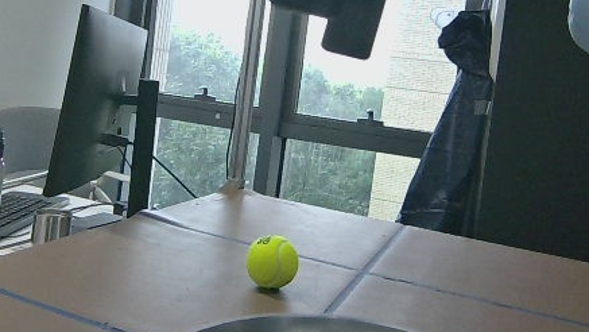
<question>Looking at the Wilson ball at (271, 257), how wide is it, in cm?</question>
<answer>6.4 cm</answer>
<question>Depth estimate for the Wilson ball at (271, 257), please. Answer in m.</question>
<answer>0.775 m</answer>
